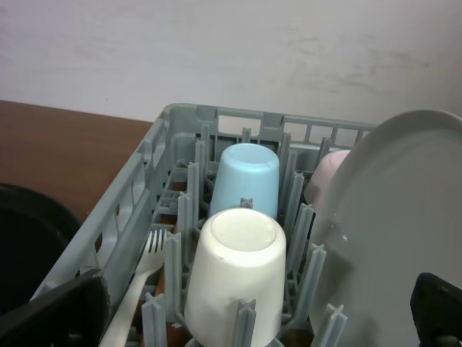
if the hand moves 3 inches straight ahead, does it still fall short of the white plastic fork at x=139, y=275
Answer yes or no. yes
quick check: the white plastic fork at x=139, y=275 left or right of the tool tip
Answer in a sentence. From the hand's current position, the white plastic fork at x=139, y=275 is to the left.
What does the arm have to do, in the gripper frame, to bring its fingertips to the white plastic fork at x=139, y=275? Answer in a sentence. Move the gripper 4.2 inches to the left, 5.1 inches down and 5.7 inches forward.
